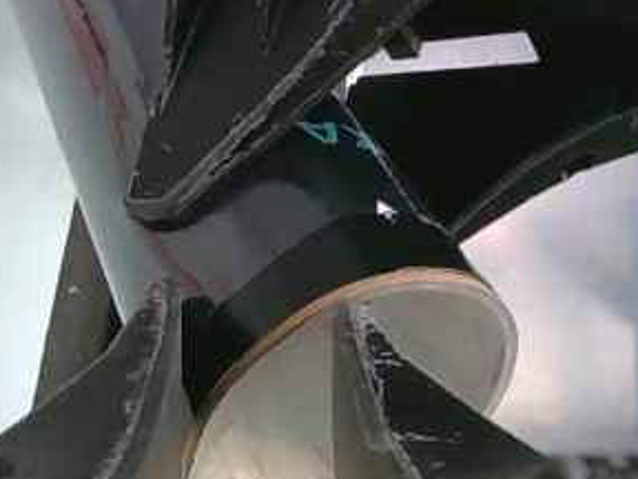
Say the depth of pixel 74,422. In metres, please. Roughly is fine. 0.09 metres.
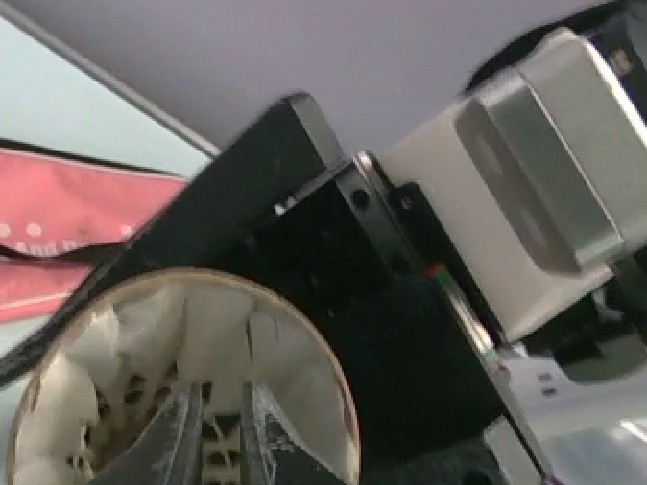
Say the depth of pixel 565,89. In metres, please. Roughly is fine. 0.15 metres.
